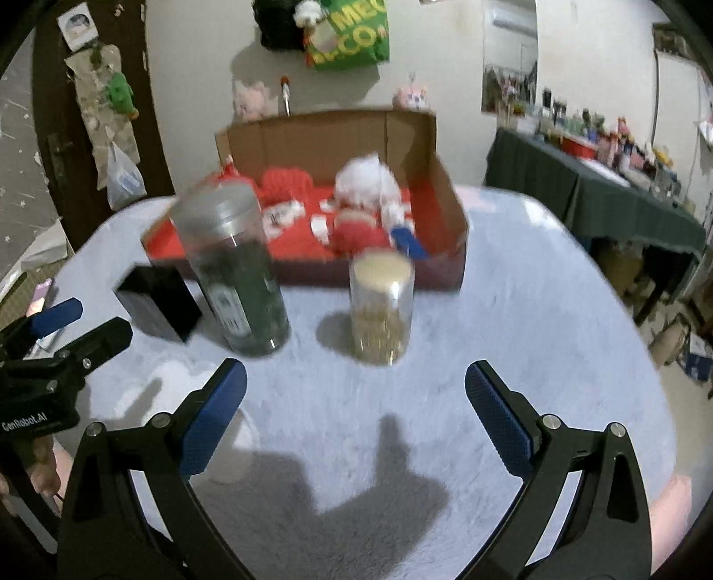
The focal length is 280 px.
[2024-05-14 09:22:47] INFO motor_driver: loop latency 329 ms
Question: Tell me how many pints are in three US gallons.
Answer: 24 US pints

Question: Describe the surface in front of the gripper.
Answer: It is a table with a pale bluish-white top and rounded edges.

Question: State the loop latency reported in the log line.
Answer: The reported loop latency is 329 ms.

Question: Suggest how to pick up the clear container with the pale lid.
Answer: Grip it gently around the middle of its sides and keep it upright as you lift.

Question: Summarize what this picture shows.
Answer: A gripper reaches over a pale table holding two lidded containers, a small black box and an open cardboard box with red and white items, with a cluttered dark-covered table in the background.

Question: So how much further back is the point at (350, 181) than the point at (396, 380), then, in centimeters?
Answer: 16.7 cm.

